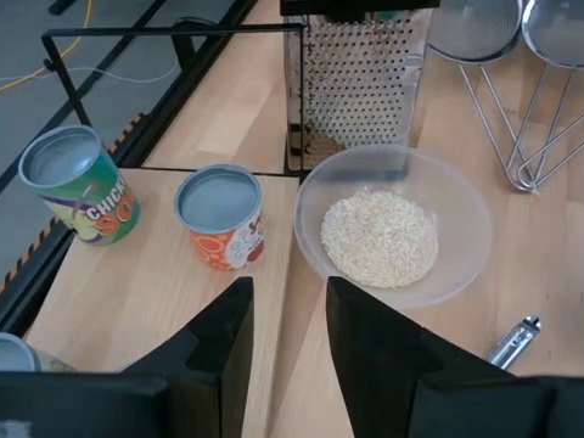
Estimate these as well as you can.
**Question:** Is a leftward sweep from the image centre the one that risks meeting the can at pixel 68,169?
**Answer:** Yes

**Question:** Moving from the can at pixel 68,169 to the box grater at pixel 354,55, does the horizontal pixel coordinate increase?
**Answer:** Yes

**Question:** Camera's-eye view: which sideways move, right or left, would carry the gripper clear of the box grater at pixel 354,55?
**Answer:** Left

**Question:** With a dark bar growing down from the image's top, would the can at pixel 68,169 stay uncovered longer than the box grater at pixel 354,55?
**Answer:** Yes

